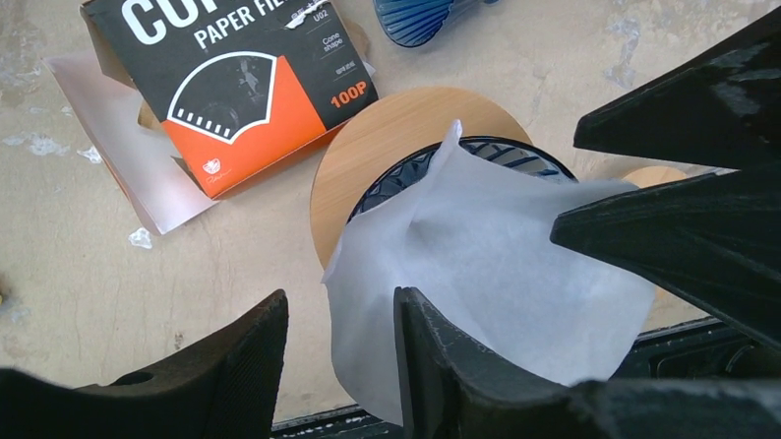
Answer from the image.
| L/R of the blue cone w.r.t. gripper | right |
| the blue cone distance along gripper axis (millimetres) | 243 |
